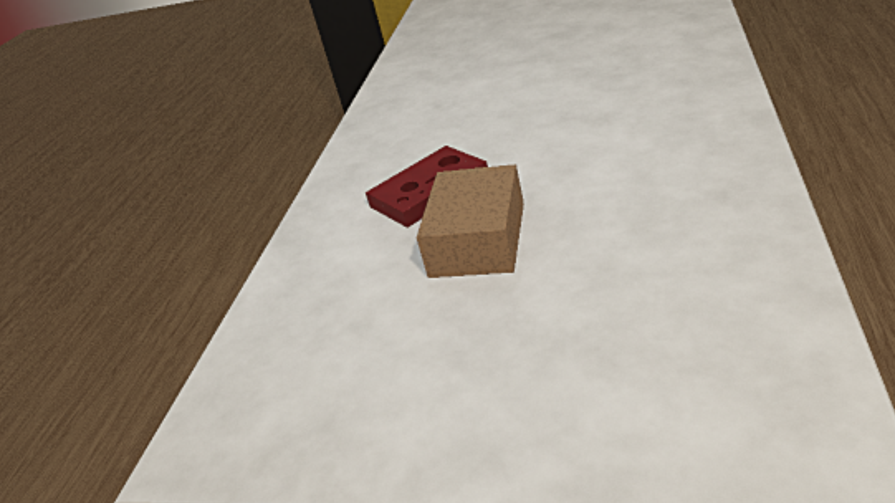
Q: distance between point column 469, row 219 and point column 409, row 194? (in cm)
Approx. 16 cm.
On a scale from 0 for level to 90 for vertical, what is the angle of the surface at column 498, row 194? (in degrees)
Approx. 0 degrees.
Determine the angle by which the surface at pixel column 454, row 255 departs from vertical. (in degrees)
Approx. 0 degrees.
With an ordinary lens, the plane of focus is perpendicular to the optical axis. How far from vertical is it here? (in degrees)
Approx. 35 degrees.
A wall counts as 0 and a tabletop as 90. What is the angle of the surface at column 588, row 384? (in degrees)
Approx. 90 degrees.
